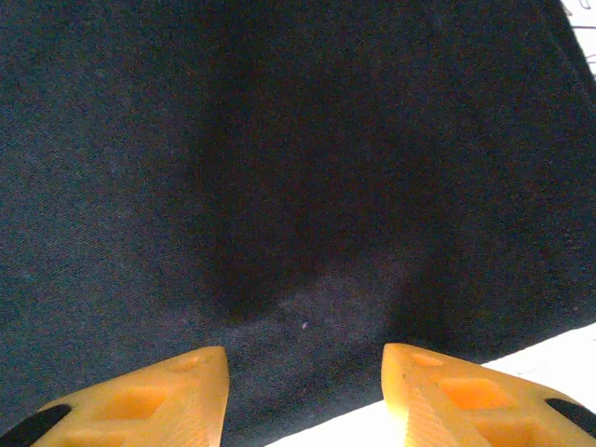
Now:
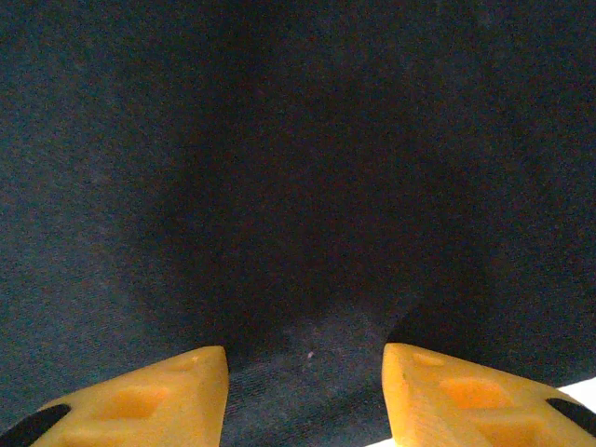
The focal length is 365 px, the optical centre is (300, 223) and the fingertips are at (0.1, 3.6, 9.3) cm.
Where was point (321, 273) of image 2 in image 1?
[311, 249]
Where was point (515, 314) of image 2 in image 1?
[485, 278]
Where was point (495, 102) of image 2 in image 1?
[452, 93]
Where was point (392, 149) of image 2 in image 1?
[367, 135]
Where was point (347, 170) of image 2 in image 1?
[330, 155]
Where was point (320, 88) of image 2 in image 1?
[303, 84]
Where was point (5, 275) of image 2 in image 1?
[34, 259]
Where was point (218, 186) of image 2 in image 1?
[219, 171]
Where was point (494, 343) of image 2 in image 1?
[468, 308]
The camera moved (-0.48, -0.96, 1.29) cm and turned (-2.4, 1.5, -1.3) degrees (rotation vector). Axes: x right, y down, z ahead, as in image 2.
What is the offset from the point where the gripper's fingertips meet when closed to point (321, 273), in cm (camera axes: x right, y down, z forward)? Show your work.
Match in image 1: (311, 249)
Lens distortion: small
Corrected for the turn = (311, 249) rotated by (2.4, -1.5, 1.3) degrees = (301, 234)
Shift in y = 234 - 273 = -39 px
Pixels from centre = 234 - 223 = 11 px
Depth = (focal length * move down - pixels from centre * move ahead) / shift = (365 * (-0.96) - 11 * 1.29) / (-39) = (-350.4 - 14.19) / (-39) = -364.59 / (-39) = 9.3 cm
Right of the camera = (x - centre x) * depth / focal length = (321 - 300) * 9.3 / 365 = 0.5 cm
Down from the camera = (y - centre y) * depth / focal length = (273 - 223) * 9.3 / 365 = 1.3 cm
From the fingertips = (right, down, depth) - fingertips = (0.5, 1.3, 9.3) - (0.1, 3.6, 9.3) = (0.4, -2.3, 0.0) cm
Between the fingers? no
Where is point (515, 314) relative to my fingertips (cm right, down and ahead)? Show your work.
Match in image 1: (485, 278)
Lens distortion: small
Corrected for the turn = (485, 278) rotated by (2.4, -1.5, 1.3) degrees = (471, 266)
Shift in y = 266 - 314 = -48 px
Pixels from centre = 266 - 223 = 43 px
Depth = (focal length * move down - pixels from centre * move ahead) / shift = (365 * (-0.96) - 43 * 1.29) / (-48) = (-350.4 - 55.47) / (-48) = -405.87 / (-48) = 8.5 cm
Right of the camera = (x - centre x) * depth / focal length = (515 - 300) * 8.5 / 365 = 5.0 cm
Down from the camera = (y - centre y) * depth / focal length = (314 - 223) * 8.5 / 365 = 2.1 cm
From the fingertips = (right, down, depth) - fingertips = (5.0, 2.1, 8.5) - (0.1, 3.6, 9.3) = (4.9, -1.5, -0.8) cm
Between the fingers? maybe
